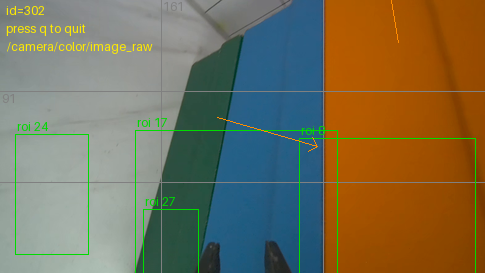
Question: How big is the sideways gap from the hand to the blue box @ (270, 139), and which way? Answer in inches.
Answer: Right by 1.4 inches.

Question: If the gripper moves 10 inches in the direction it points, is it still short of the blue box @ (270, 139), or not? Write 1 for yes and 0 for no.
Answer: 0

